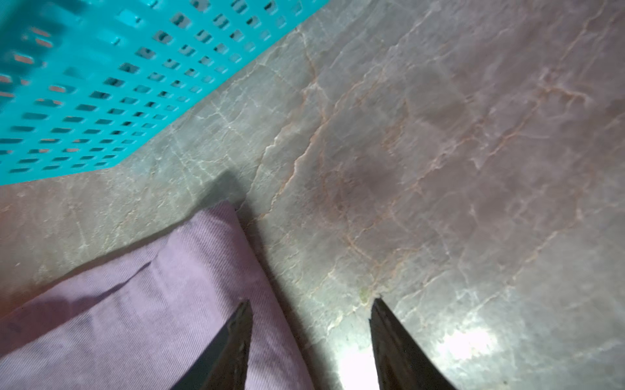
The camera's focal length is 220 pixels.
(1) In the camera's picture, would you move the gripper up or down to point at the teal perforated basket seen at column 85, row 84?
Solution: Up.
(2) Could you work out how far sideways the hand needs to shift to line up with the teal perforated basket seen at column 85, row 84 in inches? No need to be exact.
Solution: Left by 4 inches.
